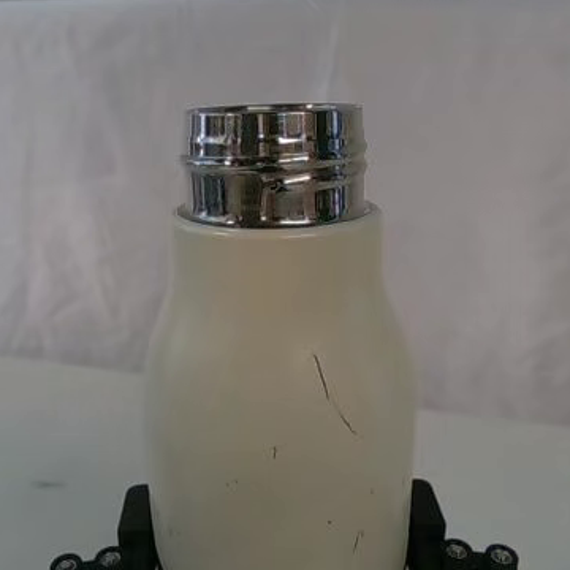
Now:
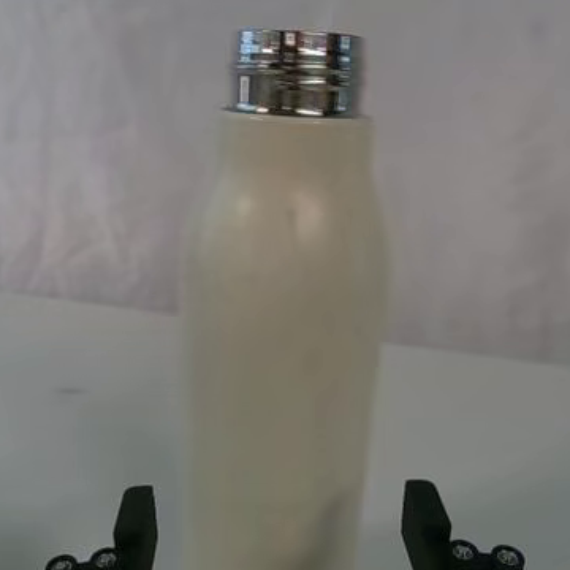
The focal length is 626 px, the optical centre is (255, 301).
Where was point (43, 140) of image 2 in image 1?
[24, 188]
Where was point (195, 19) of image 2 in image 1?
[183, 56]
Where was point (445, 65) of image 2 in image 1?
[460, 99]
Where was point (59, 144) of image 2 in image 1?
[41, 192]
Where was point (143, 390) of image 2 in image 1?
[127, 479]
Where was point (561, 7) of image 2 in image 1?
out of view
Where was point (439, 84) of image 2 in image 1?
[454, 120]
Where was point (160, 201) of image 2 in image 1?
[151, 252]
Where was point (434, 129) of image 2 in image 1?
[450, 168]
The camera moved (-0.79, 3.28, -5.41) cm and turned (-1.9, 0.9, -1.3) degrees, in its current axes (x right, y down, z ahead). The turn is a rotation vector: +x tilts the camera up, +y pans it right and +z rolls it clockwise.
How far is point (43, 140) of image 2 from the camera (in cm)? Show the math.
Same point in image 1: (24, 188)
Lens distortion: small
With the camera's turn undone = (24, 188) rotated by (1.9, -0.9, 1.3) degrees = (14, 160)
Disparity in x = 14 − 43 = -29 px
Pixels from centre = 14 − 255 = -241 px
Depth = (focal length × move right − pixels from centre × move ahead) ÷ disparity = (626 × (-0.79) − (-241) × (-5.41)) ÷ (-29) = (-494.54 − 1303.81) ÷ (-29) = -1798.35 ÷ (-29) = 62.0 cm
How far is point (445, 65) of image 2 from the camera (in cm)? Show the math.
Same point in image 1: (460, 99)
Lens distortion: small
With the camera's turn undone = (460, 99) rotated by (1.9, -0.9, 1.3) degrees = (456, 82)
Disparity in y = 82 − 65 = 17 px
Pixels from centre = 82 − 301 = -219 px
Depth = (focal length × move down − pixels from centre × move ahead) ÷ disparity = (626 × 3.28 − (-219) × (-5.41)) ÷ 17 = (2053.28 − 1184.79) ÷ 17 = 868.49 ÷ 17 = 51.1 cm
